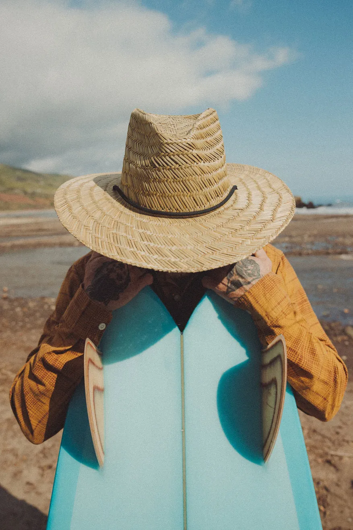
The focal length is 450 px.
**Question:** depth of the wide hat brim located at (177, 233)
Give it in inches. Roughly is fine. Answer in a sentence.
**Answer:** The wide hat brim located at (177, 233) appears at a camera distance of 28 in.

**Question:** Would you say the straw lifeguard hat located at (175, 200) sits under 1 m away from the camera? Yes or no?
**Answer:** yes

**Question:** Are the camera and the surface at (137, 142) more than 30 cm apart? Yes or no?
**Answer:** yes

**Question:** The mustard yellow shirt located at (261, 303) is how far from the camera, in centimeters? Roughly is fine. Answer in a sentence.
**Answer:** From the lens, the mustard yellow shirt located at (261, 303) is about 72 cm away.

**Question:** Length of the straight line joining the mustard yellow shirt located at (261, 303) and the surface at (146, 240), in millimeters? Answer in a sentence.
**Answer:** Measured point to point, the mustard yellow shirt located at (261, 303) and the surface at (146, 240) are 210 mm apart.

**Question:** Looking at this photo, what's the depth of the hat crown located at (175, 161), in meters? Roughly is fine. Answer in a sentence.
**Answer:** The hat crown located at (175, 161) is at a depth of 0.71 m.

